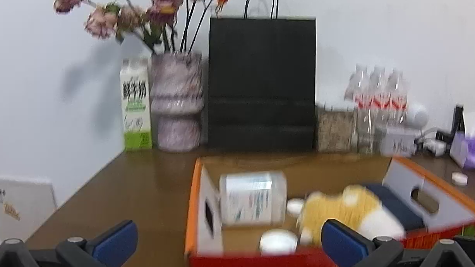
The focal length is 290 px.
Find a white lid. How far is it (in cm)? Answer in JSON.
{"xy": [278, 242], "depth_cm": 31.1}
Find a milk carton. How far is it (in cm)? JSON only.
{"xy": [134, 72], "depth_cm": 67.9}
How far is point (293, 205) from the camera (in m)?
0.41
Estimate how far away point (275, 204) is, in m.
0.36
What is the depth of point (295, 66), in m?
0.65
